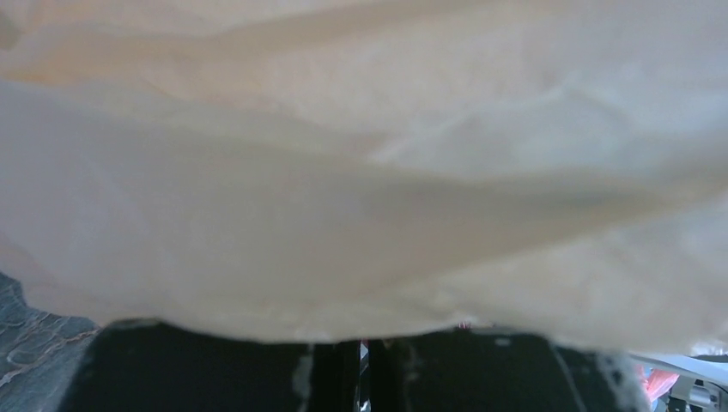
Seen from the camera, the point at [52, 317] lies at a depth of 111 millimeters.
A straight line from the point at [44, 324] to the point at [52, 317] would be 3 millimeters long.
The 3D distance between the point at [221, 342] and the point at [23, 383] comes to 119 millimeters.
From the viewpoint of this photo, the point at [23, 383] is 106 millimeters away.
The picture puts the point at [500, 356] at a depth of 32 millimeters.
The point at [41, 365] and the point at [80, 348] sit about 9 millimeters from each other.
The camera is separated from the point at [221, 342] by 33 millimeters.
